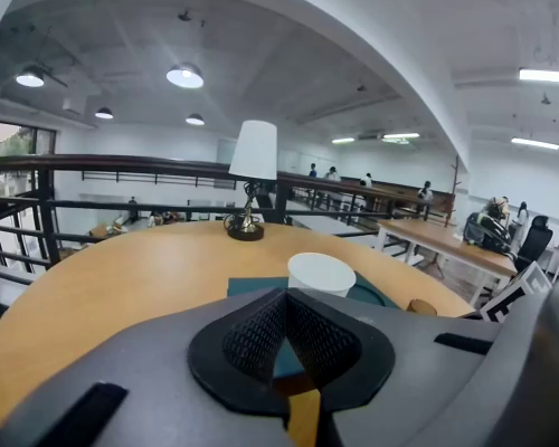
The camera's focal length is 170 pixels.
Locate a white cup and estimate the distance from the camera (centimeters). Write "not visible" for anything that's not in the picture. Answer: column 319, row 274, 17 cm
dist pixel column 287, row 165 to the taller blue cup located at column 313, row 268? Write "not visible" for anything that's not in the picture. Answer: not visible
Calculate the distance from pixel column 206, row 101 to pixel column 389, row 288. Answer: roughly 574 cm
